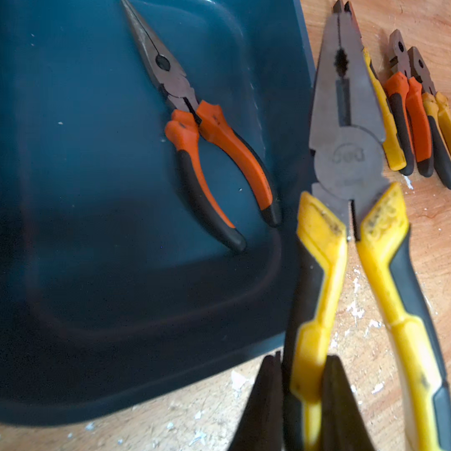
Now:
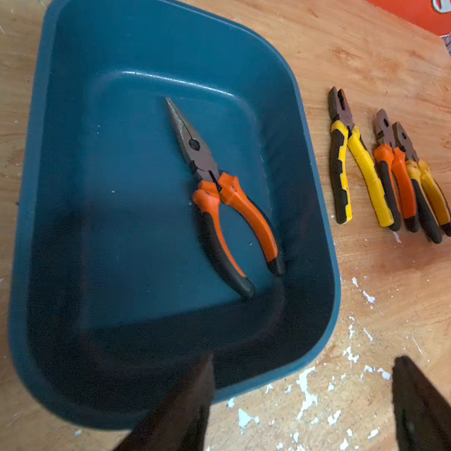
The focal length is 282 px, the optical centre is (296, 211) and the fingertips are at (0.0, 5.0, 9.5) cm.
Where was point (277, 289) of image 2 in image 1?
[272, 241]
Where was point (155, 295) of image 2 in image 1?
[122, 250]
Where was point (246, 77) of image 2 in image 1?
out of view
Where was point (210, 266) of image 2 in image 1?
[190, 215]
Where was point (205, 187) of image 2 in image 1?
[179, 118]
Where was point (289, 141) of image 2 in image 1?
[285, 64]
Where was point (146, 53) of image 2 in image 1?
out of view
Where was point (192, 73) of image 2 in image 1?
out of view
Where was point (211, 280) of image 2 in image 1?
[192, 232]
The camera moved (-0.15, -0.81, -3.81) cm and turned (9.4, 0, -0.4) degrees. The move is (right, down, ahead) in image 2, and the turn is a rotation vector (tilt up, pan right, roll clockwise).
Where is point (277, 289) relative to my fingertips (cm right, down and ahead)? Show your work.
In image 1: (272, 241)
Lens distortion: small
Without the rotation = (272, 241) rotated by (-9.4, 0, 0.4) degrees = (271, 289)
Disparity in x = 271 − 277 = -6 px, too small to triangulate
Estimated depth ≈ 23.6 cm
Right of the camera ≈ -1.7 cm
Down from the camera ≈ 6.1 cm
Offset = (right, down, depth) − fingertips = (-1.7, 6.1, 23.6) − (0.0, 5.0, 9.5) = (-1.7, 1.1, 14.1) cm
Between the fingers? no
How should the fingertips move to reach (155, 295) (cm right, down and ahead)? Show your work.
In image 1: (122, 250)
Lens distortion: small
Without the rotation = (122, 250) rotated by (-9.4, 0, 0.4) degrees = (115, 297)
Disparity in x = 115 − 155 = -40 px
Pixels from centre = 115 − 296 = -181 px
Depth = (focal length × move right − pixels from centre × move ahead) / disparity = (282 × (-0.15) − (-181) × (-3.81)) / (-40) = (-42.3 − 689.61) / (-40) = -731.91 / (-40) = 18.3 cm
Right of the camera ≈ -9.2 cm
Down from the camera ≈ 5.1 cm
Offset = (right, down, depth) − fingertips = (-9.2, 5.1, 18.3) − (0.0, 5.0, 9.5) = (-9.2, 0.1, 8.8) cm
Between the fingers? no
